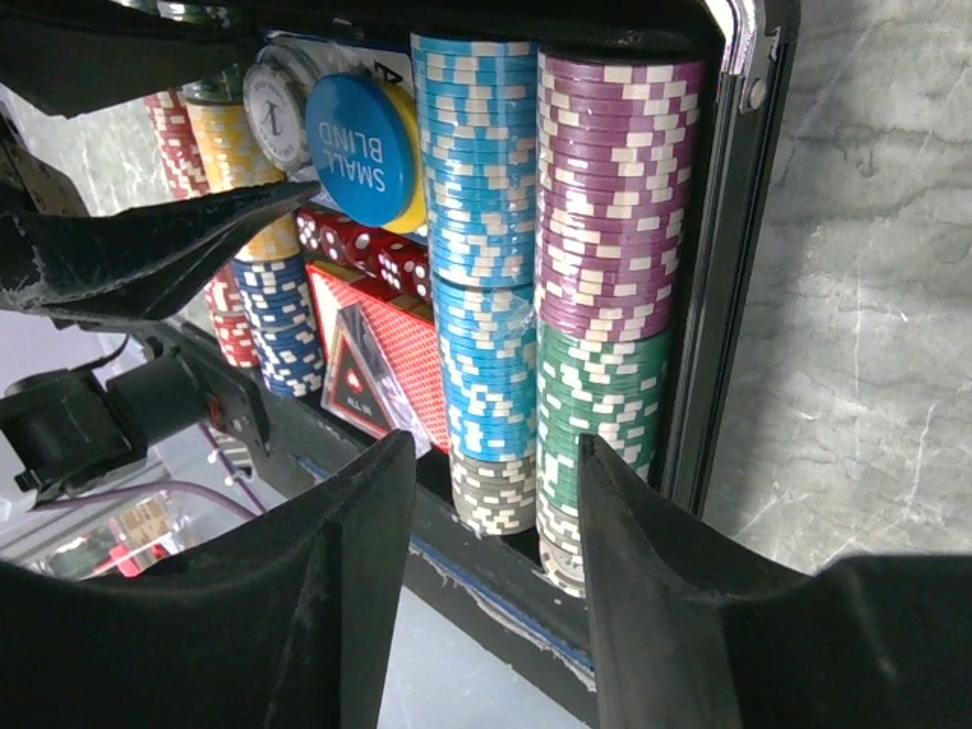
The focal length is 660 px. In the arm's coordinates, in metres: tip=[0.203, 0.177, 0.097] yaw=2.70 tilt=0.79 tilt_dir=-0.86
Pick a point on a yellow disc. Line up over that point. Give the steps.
Yellow disc: pixel (406, 220)
Going straight down, the gripper lands at: (606, 367)
Gap right in the picture ≈ -0.091 m
Gap up in the picture ≈ 0.015 m
Picture right, in the arm's axes = (cos(yaw), sin(yaw)) = (cos(2.70), sin(2.70)) = (-0.904, 0.427)
Picture up, in the arm's axes = (-sin(yaw), cos(yaw)) = (-0.427, -0.904)
Move = gap right × picture right + gap up × picture up = -0.091 × (-0.904, 0.427) + 0.015 × (-0.427, -0.904) = (0.076, -0.052) m
Target = tip + move = (0.203, 0.177) + (0.076, -0.052) = (0.279, 0.125) m
Length of the move = √(0.076² + (-0.052)²) = 0.092 m
Lined up already (within 0.02 m)? 0.092 ≥ 0.02, so no
